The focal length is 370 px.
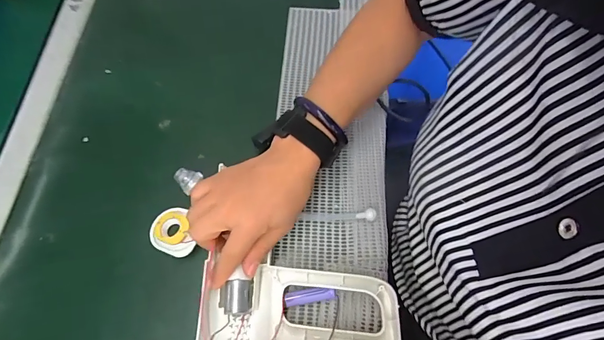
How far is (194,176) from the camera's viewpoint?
14.28 inches

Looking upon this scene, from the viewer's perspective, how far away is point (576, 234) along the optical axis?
212 millimetres

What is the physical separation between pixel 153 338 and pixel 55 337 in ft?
0.30

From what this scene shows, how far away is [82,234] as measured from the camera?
15.68 inches

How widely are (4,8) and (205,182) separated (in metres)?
0.47

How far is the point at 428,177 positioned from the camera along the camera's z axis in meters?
0.35

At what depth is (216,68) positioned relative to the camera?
20.45 inches

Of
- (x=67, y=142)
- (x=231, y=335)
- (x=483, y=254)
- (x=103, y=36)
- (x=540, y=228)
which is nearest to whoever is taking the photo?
(x=540, y=228)

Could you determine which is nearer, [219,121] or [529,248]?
[529,248]

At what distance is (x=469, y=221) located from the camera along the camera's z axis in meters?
0.32

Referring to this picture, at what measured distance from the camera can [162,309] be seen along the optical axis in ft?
1.21

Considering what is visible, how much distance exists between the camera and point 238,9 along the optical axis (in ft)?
1.75

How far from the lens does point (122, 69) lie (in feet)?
1.58

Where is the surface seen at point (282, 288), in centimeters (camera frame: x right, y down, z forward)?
(-1.9, 11.3, 34.9)

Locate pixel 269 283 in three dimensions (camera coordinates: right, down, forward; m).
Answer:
(-0.033, 0.116, 0.371)

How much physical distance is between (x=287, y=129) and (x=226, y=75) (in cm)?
22.0

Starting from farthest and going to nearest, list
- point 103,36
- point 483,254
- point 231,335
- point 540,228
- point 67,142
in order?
point 103,36, point 67,142, point 231,335, point 483,254, point 540,228

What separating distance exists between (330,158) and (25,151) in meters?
0.36

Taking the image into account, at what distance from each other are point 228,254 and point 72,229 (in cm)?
20.1

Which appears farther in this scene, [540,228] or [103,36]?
[103,36]

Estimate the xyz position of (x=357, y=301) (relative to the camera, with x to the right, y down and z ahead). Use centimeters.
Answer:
(5.5, 13.1, 36.4)

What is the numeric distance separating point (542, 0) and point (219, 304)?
1.112 ft

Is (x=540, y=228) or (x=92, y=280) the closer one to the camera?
(x=540, y=228)
